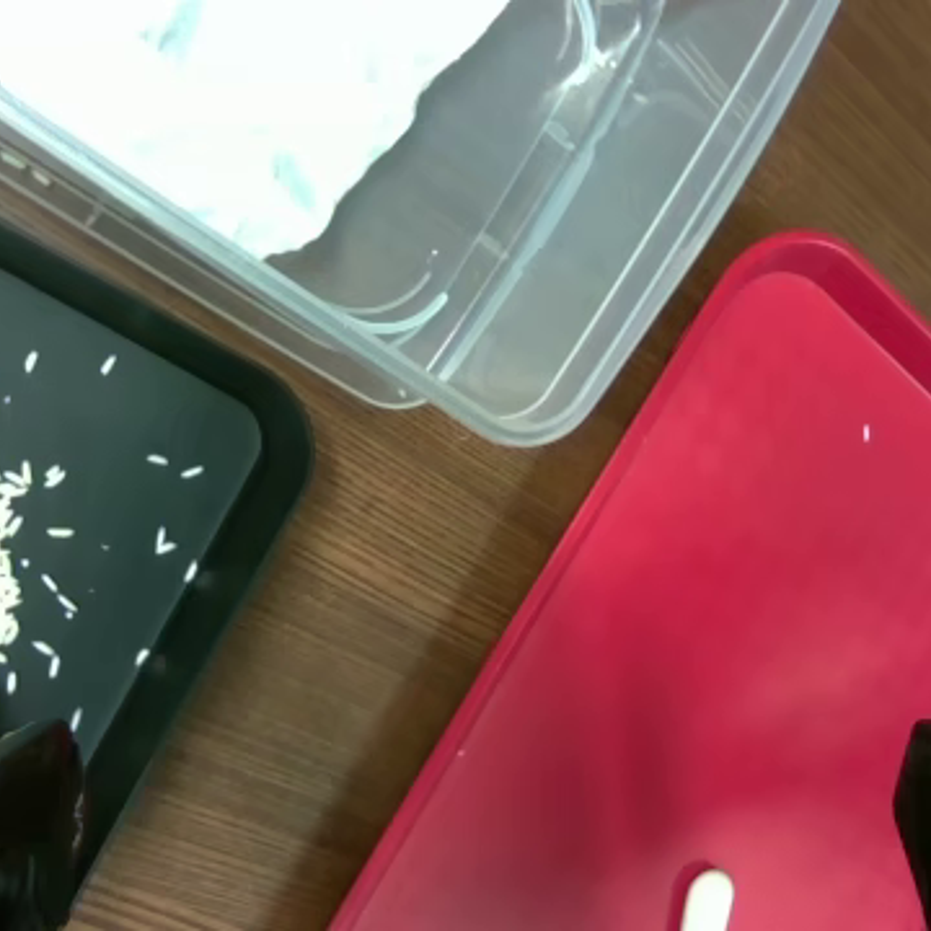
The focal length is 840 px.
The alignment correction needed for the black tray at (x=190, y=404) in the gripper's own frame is 9.5 centimeters to the left and 2.4 centimeters down.
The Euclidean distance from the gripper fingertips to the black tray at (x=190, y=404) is 19.6 centimeters.
